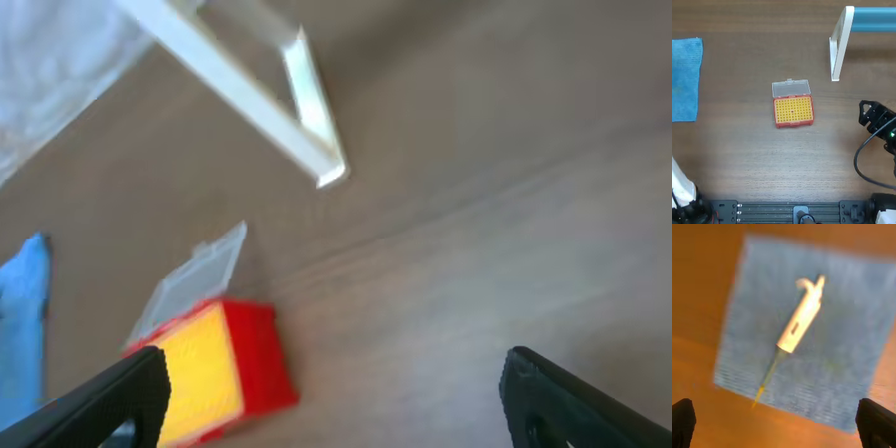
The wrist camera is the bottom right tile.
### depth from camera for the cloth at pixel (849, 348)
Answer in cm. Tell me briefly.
In camera coordinates, the cloth at pixel (849, 348) has a depth of 30.4 cm.

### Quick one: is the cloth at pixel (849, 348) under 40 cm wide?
yes

